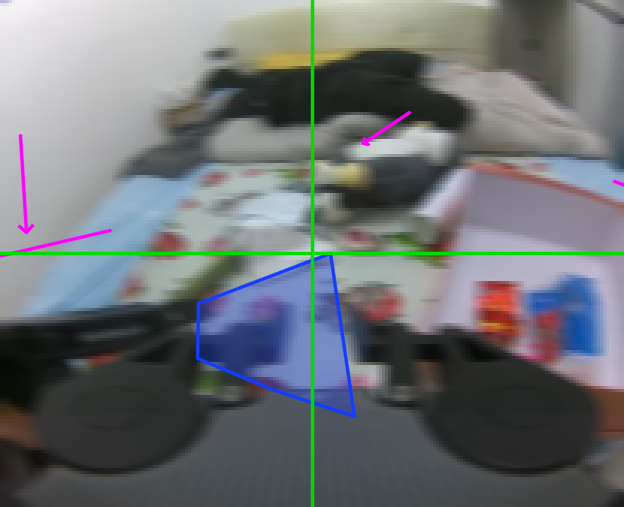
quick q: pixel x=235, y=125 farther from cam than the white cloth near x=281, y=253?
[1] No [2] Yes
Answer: 2
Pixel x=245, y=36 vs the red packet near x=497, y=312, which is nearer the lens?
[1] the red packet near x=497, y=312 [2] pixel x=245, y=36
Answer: 1
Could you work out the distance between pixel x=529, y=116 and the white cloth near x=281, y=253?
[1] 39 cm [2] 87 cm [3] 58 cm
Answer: 2
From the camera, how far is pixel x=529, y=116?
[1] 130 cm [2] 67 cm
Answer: 2
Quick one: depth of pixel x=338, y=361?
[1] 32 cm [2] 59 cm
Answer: 1
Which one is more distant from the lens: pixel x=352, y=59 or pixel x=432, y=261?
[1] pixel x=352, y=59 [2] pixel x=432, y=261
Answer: 1
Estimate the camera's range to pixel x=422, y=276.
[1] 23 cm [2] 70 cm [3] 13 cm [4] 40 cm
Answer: 4
